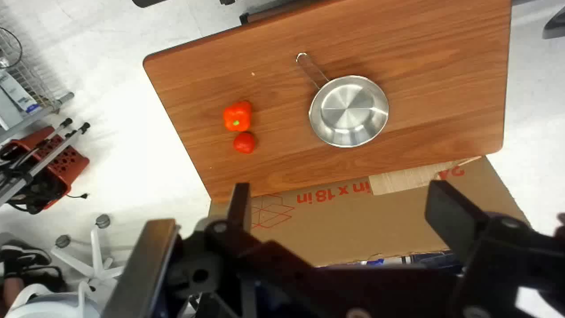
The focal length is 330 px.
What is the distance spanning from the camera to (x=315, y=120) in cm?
58.7

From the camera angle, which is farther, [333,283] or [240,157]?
[240,157]

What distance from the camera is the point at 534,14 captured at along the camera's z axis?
45.47 inches

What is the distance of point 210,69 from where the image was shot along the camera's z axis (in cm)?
57.2

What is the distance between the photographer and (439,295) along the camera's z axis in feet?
0.28

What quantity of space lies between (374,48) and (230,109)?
258 mm

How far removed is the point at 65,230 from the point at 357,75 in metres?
2.07

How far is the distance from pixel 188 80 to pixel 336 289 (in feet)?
1.86

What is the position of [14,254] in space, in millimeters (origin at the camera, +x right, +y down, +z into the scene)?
(-1690, 603, 2055)

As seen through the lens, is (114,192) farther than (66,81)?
Yes

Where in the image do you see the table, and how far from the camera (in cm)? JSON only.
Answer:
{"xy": [433, 65], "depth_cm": 53.8}

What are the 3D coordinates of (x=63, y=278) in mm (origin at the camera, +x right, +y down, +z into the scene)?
(-1483, 813, 2207)

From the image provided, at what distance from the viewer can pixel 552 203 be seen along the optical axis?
1625 mm

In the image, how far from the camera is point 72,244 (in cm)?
200.6

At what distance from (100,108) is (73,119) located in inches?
6.27

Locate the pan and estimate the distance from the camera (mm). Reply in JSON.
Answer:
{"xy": [348, 110], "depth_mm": 586}

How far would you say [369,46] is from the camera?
0.53 m

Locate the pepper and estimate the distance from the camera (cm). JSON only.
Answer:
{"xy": [231, 116], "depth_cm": 55.0}

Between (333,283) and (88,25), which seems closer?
(333,283)

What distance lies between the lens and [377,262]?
22.26 inches
